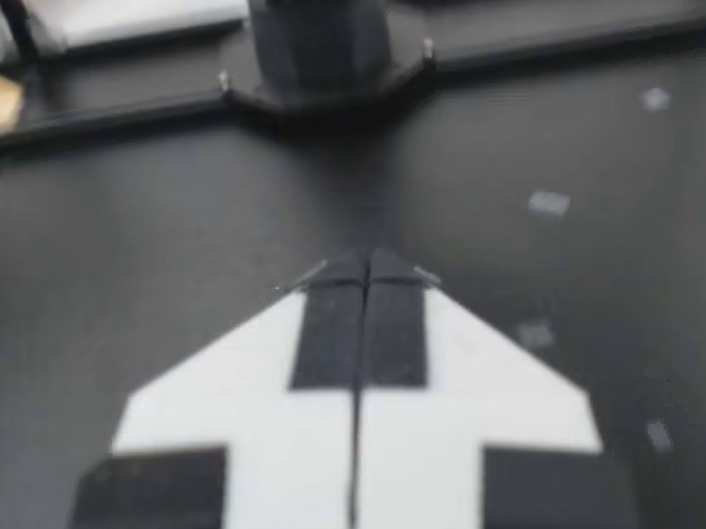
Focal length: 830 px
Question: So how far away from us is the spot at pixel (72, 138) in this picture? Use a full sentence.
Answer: The distance between the lens and the spot at pixel (72, 138) is 805 mm.

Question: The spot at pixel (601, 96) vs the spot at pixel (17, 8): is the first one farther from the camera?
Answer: nope

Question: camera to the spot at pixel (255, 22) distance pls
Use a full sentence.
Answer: The spot at pixel (255, 22) has a depth from the camera of 760 mm.

